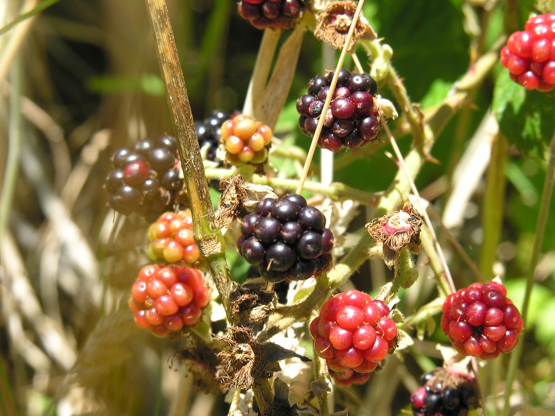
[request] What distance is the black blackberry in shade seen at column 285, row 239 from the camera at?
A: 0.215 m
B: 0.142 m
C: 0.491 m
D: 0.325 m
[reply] B: 0.142 m
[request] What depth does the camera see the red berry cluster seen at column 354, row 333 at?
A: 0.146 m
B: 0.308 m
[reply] A: 0.146 m
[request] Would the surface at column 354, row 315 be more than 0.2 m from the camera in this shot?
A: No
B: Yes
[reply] A: No
